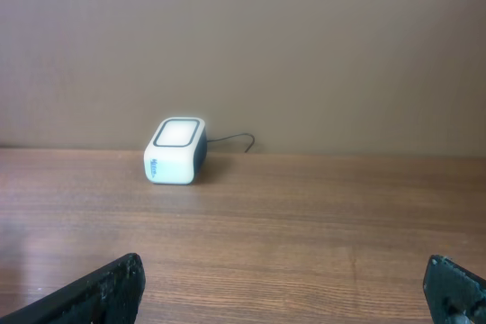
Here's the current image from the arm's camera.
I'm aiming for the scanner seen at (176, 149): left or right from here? left
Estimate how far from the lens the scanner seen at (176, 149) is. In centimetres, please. roughly 49.9 centimeters
